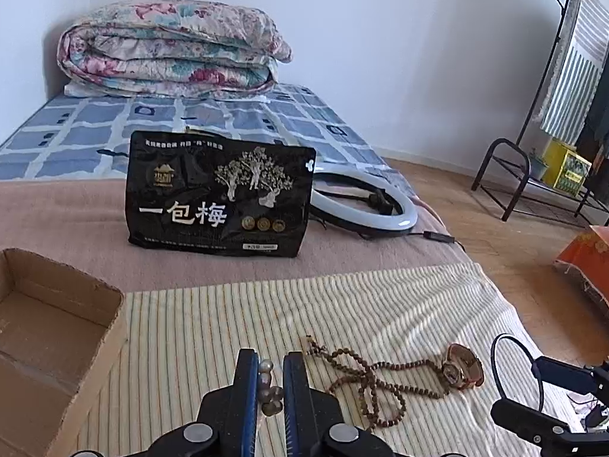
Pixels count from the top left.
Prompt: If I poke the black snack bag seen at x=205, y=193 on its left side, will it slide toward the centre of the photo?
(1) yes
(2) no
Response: (1)

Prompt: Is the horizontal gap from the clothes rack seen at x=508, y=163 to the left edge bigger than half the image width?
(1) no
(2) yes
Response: (2)

